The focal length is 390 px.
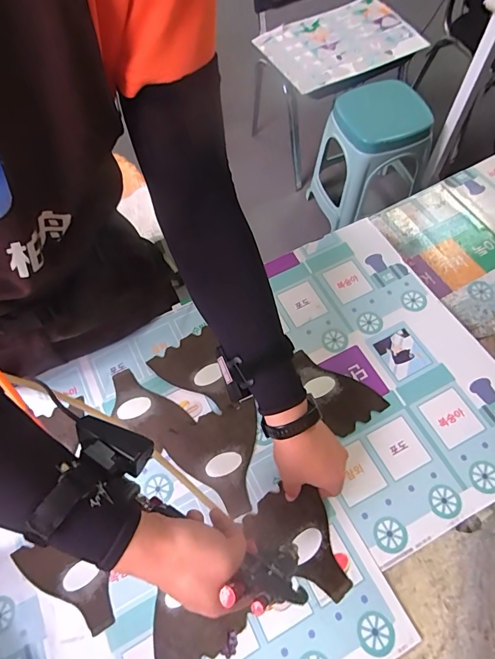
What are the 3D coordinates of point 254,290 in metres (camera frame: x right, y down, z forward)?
(0.007, -0.041, 0.418)

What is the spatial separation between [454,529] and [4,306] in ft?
1.870

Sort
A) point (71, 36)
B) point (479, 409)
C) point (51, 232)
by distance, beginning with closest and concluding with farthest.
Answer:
point (71, 36) < point (51, 232) < point (479, 409)

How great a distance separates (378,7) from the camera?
1520 millimetres

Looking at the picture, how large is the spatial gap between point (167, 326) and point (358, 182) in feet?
3.266

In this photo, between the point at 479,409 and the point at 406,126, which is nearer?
the point at 479,409

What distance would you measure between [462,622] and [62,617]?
455 millimetres

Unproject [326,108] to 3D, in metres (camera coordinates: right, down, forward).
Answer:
(0.289, -0.810, 1.429)

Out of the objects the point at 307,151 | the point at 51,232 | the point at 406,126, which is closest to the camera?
the point at 51,232

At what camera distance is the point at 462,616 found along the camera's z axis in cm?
41.6

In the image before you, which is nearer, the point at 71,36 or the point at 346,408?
the point at 71,36

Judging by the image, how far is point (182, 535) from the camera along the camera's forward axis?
0.318m

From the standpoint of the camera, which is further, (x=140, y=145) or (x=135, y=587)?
(x=135, y=587)

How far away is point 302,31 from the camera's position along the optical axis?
147.4 centimetres

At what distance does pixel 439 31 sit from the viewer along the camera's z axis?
1.588m

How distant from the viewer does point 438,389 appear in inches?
21.91

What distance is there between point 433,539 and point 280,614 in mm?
203

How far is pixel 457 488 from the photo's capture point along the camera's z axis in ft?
1.633

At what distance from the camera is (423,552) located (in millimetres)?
470

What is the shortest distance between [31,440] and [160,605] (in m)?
0.280

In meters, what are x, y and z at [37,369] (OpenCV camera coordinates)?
(-0.297, 0.056, 0.553)

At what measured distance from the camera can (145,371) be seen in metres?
0.594

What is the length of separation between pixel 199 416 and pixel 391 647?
342 millimetres
